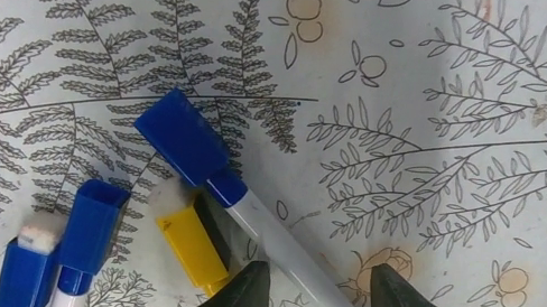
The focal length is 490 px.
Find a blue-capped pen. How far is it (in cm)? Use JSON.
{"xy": [101, 201], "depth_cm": 12.9}
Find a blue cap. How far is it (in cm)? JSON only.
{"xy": [173, 126], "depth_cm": 12.3}
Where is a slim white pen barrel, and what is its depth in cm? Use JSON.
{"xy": [259, 223], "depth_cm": 14.3}
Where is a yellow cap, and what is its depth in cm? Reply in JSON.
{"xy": [183, 229], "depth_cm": 13.2}
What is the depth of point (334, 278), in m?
0.16
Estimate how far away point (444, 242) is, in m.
0.15
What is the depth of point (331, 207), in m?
0.15
